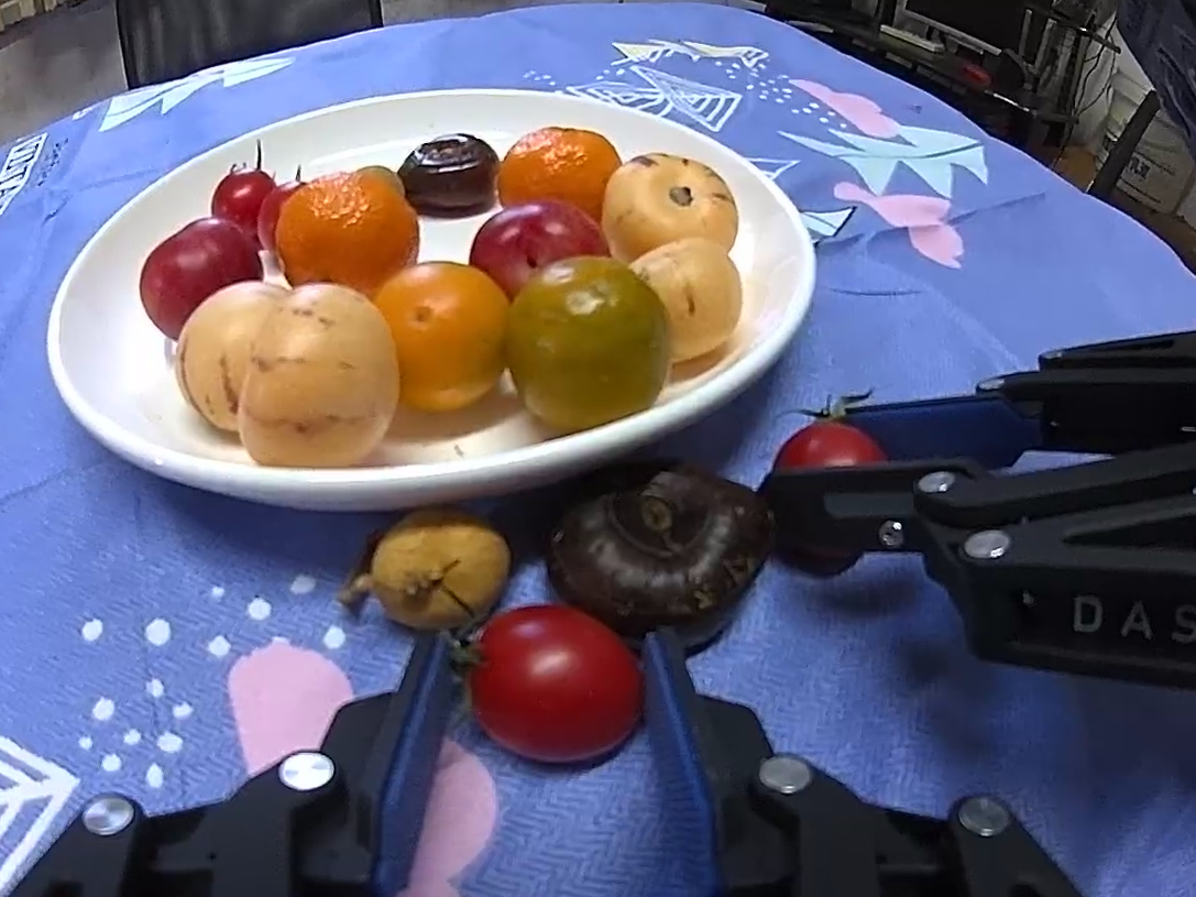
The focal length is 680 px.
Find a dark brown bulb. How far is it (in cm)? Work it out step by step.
Location: (659, 544)
Opposite edges: (565, 513), (750, 586)
Size in the image = sqrt((750 - 565)^2 + (586 - 513)^2) = 199 px
Real size: about 4.1 cm
Distance = focal length * real size / size in the image = 680 * 4.1 / 199 = 14.0 cm
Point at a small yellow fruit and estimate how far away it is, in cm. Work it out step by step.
Location: (441, 567)
Opposite edges: (405, 626), (465, 517)
Size in the image = sqrt((465 - 405)^2 + (626 - 517)^2) = 124 px
Real size: about 2.5 cm
Distance = focal length * real size / size in the image = 680 * 2.5 / 124 = 13.7 cm
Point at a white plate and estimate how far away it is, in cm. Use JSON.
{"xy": [120, 345], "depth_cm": 18.6}
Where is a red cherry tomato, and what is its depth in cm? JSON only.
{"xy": [555, 686], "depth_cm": 11.2}
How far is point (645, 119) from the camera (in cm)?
26.8
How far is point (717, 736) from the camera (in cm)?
8.9
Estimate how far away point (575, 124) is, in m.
0.282
